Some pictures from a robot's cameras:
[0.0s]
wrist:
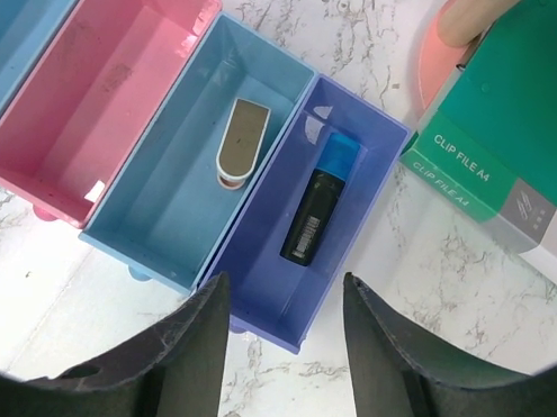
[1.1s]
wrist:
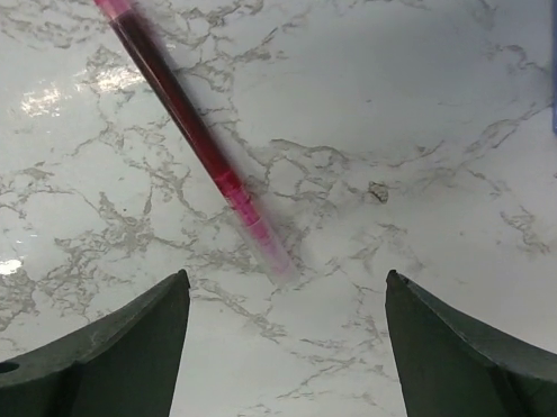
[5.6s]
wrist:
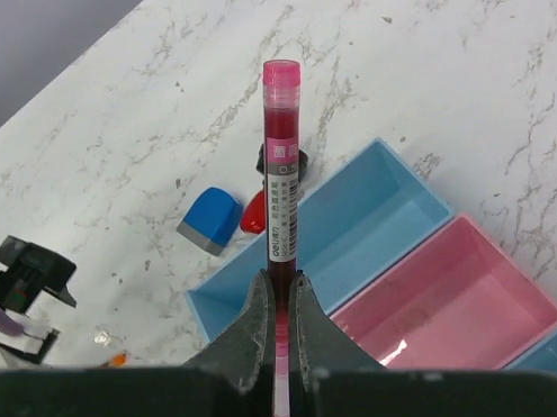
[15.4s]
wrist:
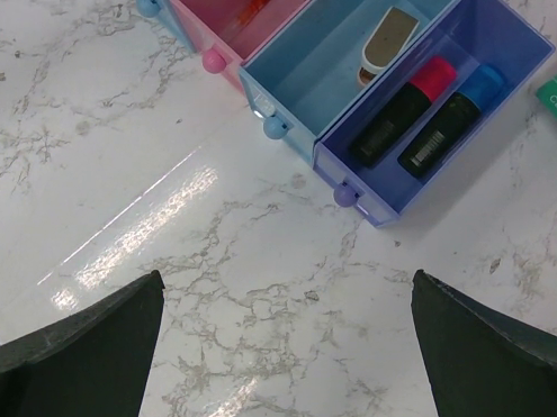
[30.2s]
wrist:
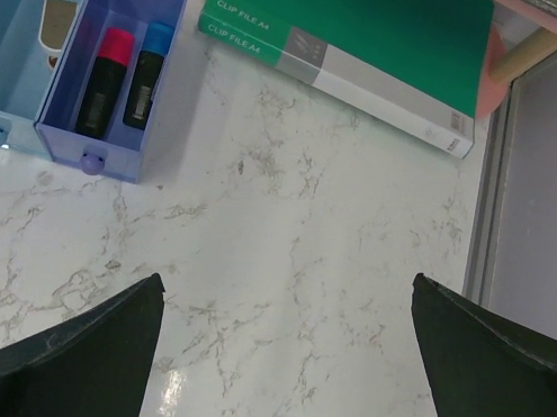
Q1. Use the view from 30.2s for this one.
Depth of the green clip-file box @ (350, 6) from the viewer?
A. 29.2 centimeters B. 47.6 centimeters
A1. B.

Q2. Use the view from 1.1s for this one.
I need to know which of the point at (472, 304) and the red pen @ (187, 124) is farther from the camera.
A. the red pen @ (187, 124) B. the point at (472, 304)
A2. B.

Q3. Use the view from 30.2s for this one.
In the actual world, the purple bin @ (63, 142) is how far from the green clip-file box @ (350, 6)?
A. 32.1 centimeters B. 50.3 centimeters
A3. A.

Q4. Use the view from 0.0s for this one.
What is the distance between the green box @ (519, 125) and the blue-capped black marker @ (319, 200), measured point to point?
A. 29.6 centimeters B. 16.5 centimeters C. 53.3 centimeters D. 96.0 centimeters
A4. B.

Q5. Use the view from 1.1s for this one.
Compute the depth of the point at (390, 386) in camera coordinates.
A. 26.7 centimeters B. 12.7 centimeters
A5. A.

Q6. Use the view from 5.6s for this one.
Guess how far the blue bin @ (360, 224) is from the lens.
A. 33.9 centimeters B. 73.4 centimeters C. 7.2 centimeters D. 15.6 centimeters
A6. A.

